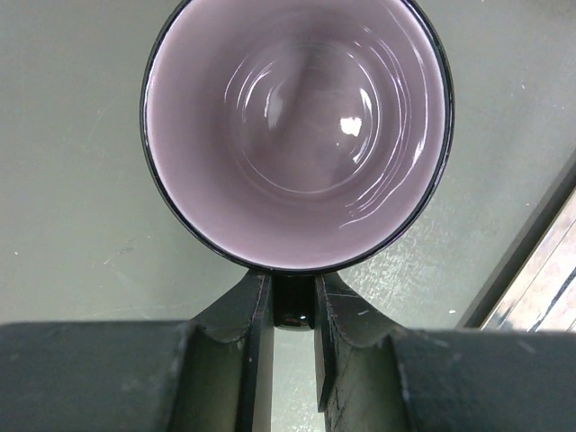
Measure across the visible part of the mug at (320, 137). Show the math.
Actual size ≈ 9.5 cm
Endpoints: (142, 137), (451, 137)
Apparent size = 451 - 142 = 309 px
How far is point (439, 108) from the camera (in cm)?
10.6
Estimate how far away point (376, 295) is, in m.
0.212
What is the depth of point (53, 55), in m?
0.169
